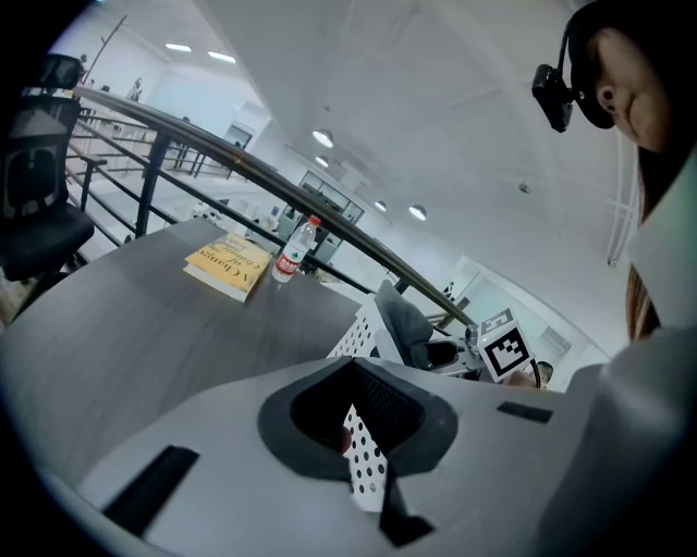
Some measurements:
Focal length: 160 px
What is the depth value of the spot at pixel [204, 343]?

0.21 m.

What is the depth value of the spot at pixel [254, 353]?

0.26 m.

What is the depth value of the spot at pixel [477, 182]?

2.70 m.

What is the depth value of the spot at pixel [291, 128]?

3.99 m.

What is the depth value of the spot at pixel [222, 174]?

3.09 m.

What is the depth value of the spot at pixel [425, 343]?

0.27 m.

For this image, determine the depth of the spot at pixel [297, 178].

5.70 m.

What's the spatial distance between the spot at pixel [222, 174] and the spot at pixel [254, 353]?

4.90 m.

